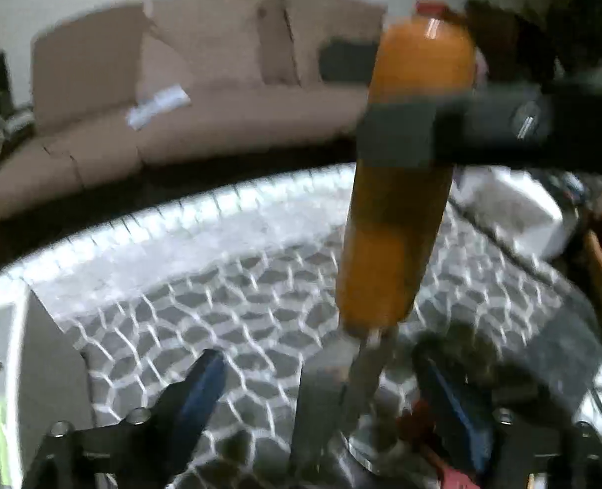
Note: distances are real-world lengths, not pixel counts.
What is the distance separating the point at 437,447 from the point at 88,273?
37.9 cm

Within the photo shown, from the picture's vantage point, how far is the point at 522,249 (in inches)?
12.70

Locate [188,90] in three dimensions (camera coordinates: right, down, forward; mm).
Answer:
(-461, -628, 1073)

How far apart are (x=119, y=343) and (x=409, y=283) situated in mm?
248

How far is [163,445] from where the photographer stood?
70 mm

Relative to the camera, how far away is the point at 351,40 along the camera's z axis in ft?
4.101

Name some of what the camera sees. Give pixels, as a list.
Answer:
- metal stem (370, 375)

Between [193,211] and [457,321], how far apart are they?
341 millimetres

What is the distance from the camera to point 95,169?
693 millimetres

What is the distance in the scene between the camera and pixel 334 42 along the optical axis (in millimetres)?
1214

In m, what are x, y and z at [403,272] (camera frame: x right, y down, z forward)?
(0.035, 0.009, 0.099)

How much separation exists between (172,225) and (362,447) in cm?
32.5

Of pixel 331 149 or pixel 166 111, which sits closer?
pixel 166 111

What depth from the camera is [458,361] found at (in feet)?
0.731

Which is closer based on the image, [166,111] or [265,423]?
[265,423]

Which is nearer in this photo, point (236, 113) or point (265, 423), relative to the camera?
point (265, 423)

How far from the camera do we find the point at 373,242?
100 mm

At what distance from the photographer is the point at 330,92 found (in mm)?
1113
